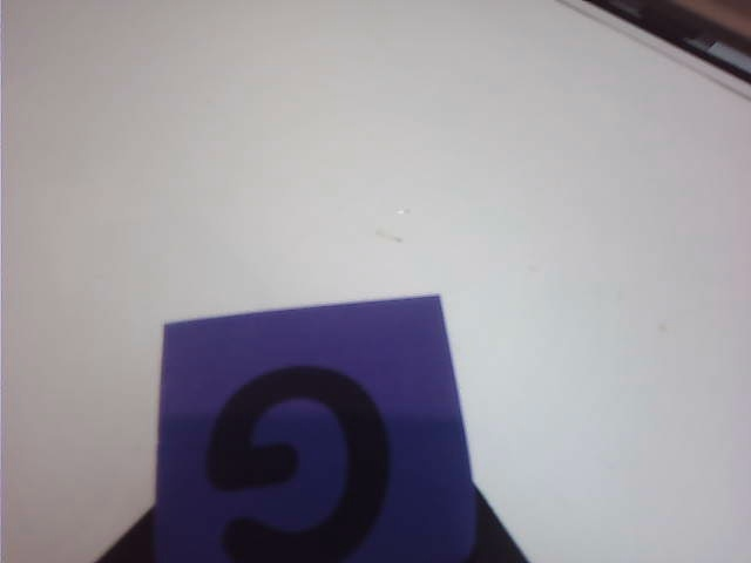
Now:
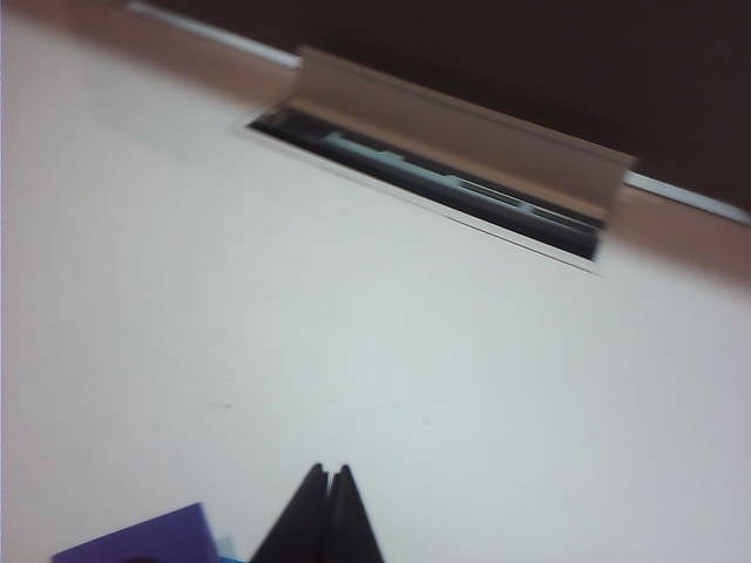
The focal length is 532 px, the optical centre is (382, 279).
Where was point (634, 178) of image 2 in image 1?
out of view
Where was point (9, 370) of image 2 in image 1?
[156, 141]
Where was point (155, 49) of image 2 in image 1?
out of view
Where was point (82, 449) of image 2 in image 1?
[223, 247]
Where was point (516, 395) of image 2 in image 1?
out of view
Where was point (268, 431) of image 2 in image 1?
[443, 283]
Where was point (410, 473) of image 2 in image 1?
[630, 386]
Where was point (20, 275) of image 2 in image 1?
[183, 44]
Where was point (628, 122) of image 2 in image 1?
out of view
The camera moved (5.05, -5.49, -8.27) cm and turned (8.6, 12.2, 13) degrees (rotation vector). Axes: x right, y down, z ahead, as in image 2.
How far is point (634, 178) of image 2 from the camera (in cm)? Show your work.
Same point in image 1: out of view, so can't triangulate
Estimated depth ≈ 55.7 cm
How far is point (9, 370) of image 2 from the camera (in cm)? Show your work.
Same point in image 1: (156, 141)
Lens distortion: small
Without the rotation = (156, 141) rotated by (-8.6, -12.2, -13) degrees = (-6, 284)
Disparity in y = 284 − 370 = -86 px
Pixels from centre = 284 − 279 = 5 px
Depth = (focal length × move down − pixels from centre × move ahead) / disparity = (532 × (-5.49) − 5 × (-8.27)) / (-86) = (-2920.68 − (-41.35)) / (-86) = -2879.33 / (-86) = 33.5 cm
